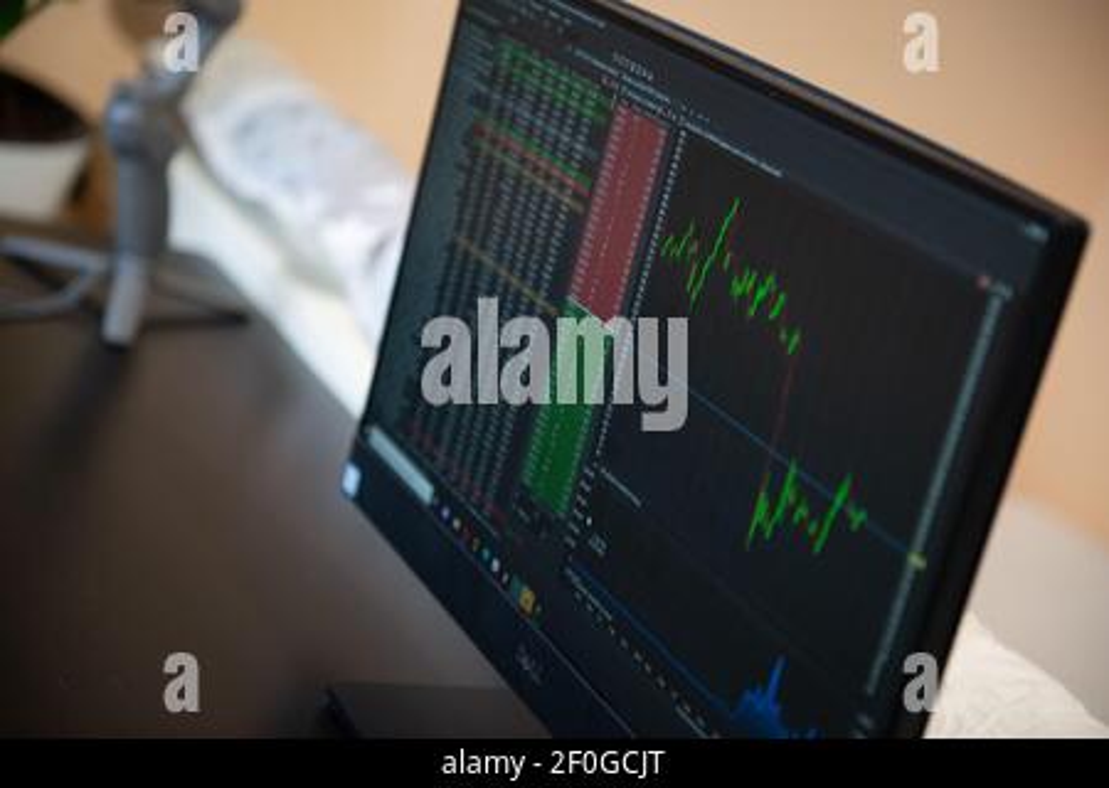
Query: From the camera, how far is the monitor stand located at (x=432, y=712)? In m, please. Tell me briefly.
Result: Depth: 1.97 m.
